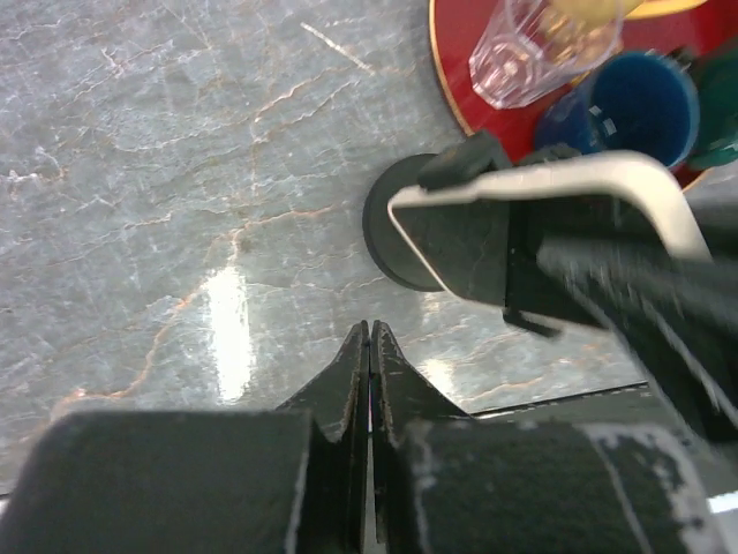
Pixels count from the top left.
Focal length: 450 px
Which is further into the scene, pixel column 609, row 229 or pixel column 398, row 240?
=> Pixel column 398, row 240
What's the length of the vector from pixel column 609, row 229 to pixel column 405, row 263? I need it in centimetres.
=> 21.9 cm
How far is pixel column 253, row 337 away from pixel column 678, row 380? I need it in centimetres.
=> 28.5 cm
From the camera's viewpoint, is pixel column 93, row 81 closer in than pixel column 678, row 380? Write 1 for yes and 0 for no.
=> 0
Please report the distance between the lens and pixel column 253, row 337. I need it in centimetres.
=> 35.1 cm
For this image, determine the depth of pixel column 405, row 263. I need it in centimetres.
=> 35.8 cm
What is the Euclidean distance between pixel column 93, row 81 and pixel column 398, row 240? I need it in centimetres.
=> 25.8 cm
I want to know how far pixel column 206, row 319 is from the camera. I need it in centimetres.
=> 34.6 cm
